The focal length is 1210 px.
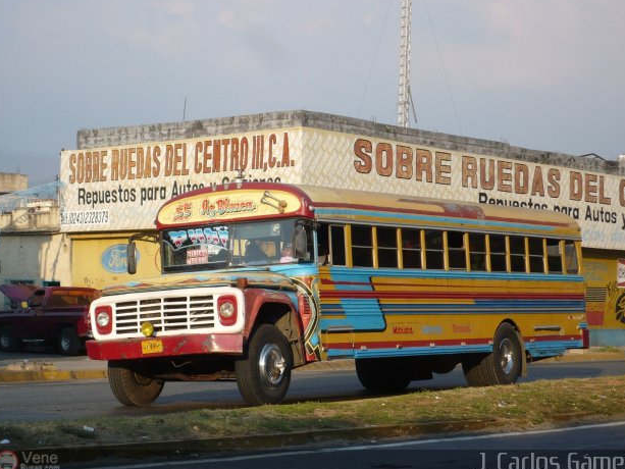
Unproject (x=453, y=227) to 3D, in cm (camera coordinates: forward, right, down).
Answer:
(1826, 213, -10)

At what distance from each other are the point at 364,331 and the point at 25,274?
1092 inches

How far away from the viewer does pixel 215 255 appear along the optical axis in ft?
51.8

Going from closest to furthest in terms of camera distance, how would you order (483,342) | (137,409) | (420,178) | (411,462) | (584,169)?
(411,462) → (137,409) → (483,342) → (420,178) → (584,169)

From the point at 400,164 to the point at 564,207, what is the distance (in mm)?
8546

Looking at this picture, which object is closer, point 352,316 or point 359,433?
point 359,433

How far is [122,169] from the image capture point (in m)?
38.0

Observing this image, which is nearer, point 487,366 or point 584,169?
point 487,366

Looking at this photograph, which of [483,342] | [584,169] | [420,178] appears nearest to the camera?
[483,342]

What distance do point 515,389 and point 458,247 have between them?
330 centimetres

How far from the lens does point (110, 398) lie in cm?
1734

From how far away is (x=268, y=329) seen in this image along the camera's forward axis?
14.6m

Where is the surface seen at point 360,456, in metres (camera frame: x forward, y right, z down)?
(10.66, 0.42, 1.96)

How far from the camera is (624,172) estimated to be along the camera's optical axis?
4657 cm

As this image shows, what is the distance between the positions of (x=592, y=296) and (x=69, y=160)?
19.5 meters

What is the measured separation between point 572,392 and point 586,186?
2912 centimetres

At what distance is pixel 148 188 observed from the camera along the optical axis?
3735 cm

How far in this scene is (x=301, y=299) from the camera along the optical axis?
49.9ft

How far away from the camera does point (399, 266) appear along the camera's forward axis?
56.4 feet

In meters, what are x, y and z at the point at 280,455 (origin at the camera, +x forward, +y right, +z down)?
(10.66, -0.28, 1.95)

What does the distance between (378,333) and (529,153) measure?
27.0 meters

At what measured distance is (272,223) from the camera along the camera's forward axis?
15.6 metres

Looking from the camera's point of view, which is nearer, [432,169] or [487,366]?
[487,366]
